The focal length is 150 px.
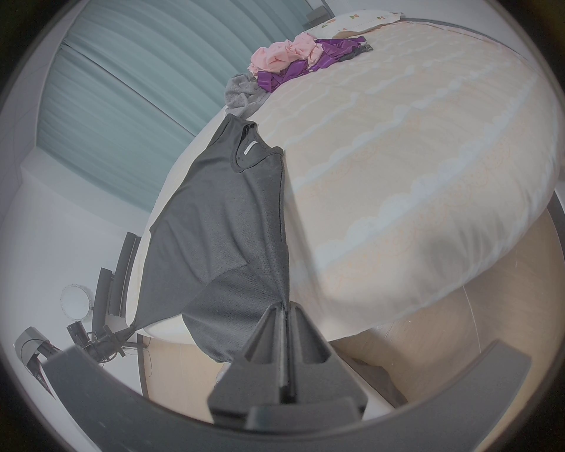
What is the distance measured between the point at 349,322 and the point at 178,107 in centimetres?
191.4

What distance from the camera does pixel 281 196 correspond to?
152 millimetres

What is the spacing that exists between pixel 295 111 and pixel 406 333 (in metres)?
0.601

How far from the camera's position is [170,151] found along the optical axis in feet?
4.672

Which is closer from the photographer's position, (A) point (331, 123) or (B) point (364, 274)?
(B) point (364, 274)

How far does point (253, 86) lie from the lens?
34.9 centimetres

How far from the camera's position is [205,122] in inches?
50.77

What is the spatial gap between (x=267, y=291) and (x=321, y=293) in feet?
0.144

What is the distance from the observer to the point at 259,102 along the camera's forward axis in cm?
35.9

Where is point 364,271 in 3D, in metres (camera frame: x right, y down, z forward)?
(0.055, 0.030, 0.091)

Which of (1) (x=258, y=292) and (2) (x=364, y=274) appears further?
(1) (x=258, y=292)

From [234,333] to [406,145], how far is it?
0.229 metres

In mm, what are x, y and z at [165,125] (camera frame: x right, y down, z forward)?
(-1229, -1052, 1175)

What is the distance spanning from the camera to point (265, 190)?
0.162 m

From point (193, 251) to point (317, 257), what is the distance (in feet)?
0.641

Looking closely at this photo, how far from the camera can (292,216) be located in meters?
0.140

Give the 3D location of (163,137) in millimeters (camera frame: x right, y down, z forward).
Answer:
(-1306, -969, 1268)

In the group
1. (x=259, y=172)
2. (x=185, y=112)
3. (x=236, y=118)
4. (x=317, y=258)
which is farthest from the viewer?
(x=185, y=112)

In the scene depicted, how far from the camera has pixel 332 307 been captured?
0.319 ft

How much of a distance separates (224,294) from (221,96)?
170.7cm

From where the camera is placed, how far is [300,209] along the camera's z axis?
138 millimetres

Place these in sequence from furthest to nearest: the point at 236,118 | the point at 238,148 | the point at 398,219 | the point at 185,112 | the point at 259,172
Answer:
the point at 185,112, the point at 236,118, the point at 238,148, the point at 259,172, the point at 398,219
